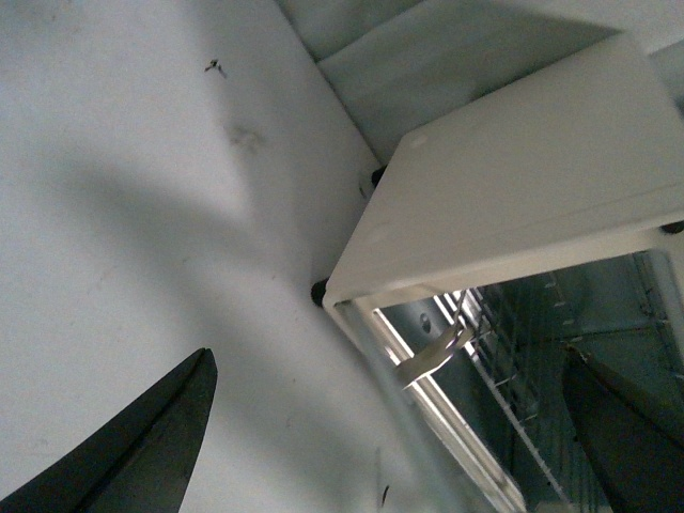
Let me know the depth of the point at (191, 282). 0.216 m
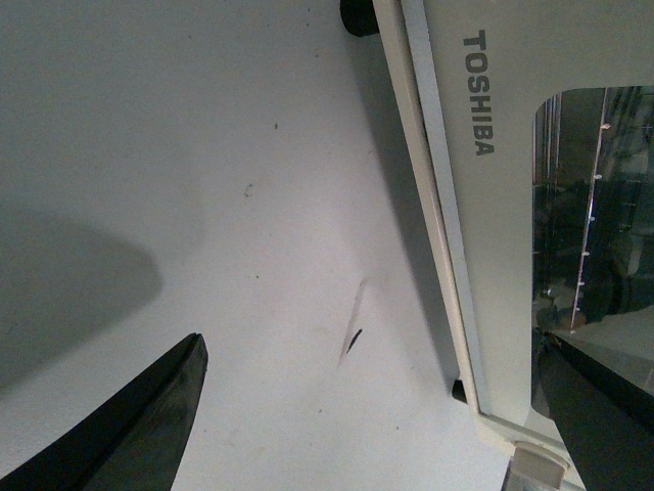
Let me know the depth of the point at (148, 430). 0.074 m
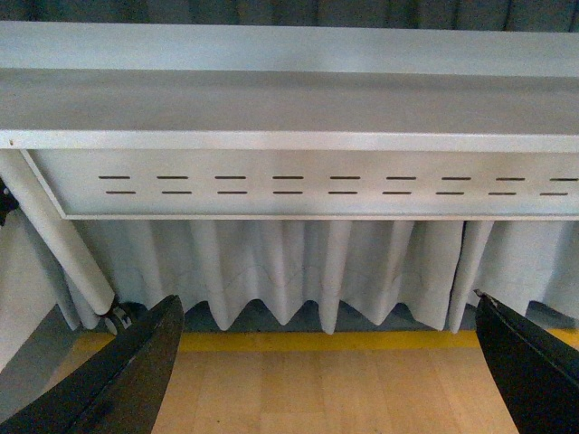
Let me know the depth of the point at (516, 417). 0.083 m
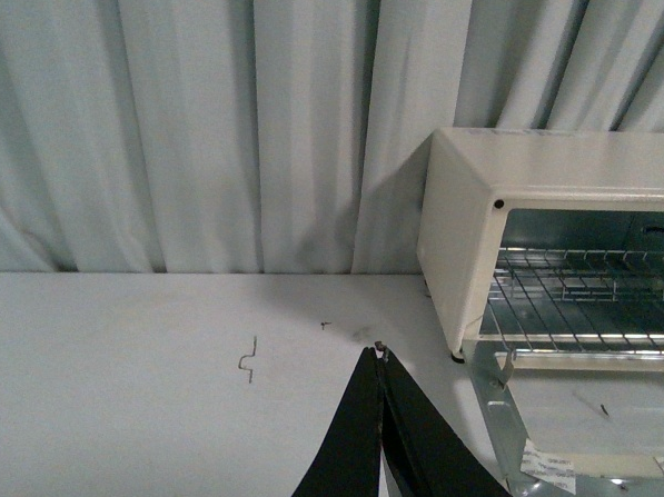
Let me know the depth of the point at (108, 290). 0.572 m
